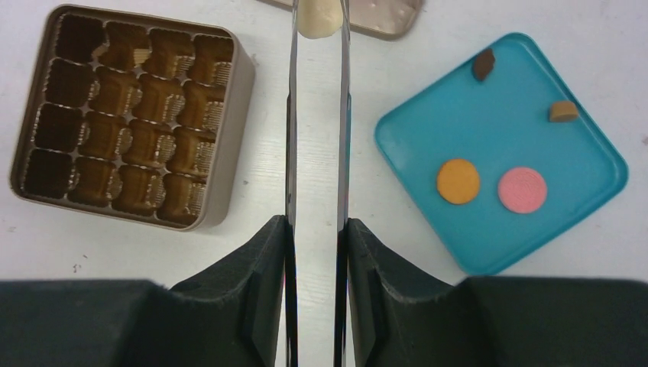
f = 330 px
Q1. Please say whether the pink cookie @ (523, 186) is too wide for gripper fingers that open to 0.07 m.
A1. no

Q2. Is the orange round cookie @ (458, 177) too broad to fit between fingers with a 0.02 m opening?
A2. yes

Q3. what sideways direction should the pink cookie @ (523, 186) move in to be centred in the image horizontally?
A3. left

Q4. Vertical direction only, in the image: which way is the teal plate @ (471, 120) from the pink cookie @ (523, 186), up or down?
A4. up

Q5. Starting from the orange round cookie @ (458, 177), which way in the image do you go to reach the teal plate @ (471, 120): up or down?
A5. up

